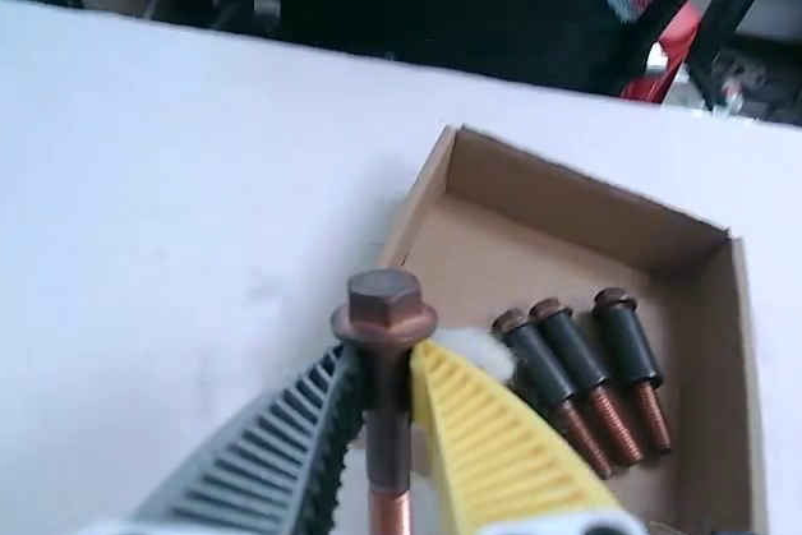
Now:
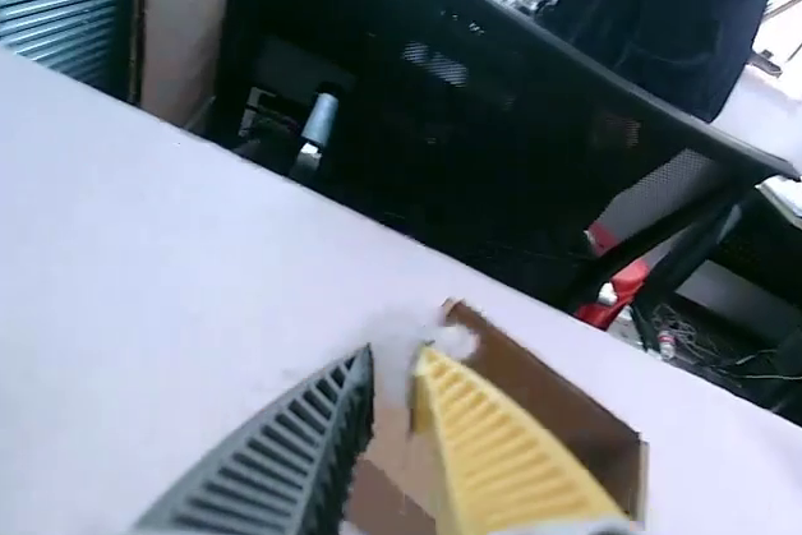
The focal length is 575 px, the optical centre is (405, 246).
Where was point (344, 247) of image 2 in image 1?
[309, 99]
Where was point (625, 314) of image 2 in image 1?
[681, 75]
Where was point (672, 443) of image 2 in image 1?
[767, 219]
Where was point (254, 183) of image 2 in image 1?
[179, 52]
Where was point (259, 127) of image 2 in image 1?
out of view
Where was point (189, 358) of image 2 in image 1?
[137, 298]
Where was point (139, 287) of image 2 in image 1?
[56, 229]
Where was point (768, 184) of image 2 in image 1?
out of view
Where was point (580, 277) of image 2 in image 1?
[620, 48]
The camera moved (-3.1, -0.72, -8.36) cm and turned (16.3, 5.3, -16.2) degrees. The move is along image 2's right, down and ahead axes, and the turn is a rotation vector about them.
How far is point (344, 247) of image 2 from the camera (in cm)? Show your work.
Match in image 1: (309, 99)
Lens distortion: small
Without the rotation = (309, 99) rotated by (-16.3, -5.3, 16.2) degrees = (280, 235)
Shift in x = 280 - 344 = -64 px
Pixels from centre = 280 - 405 = -125 px
Depth = (focal length · move right - pixels from centre · move ahead) / shift = (575 · (-3.1) - (-125) · (-8.36)) / (-64) = (-1782.5 - 1045) / (-64) = -2827.5 / (-64) = 44.2 cm
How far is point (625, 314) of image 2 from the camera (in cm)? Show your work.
Match in image 1: (681, 75)
Lens distortion: small
Without the rotation = (681, 75) rotated by (-16.3, -5.3, 16.2) degrees = (625, 315)
Shift in y = 315 - 314 = 1 px, too small to triangulate
Depth ≈ 224.7 cm
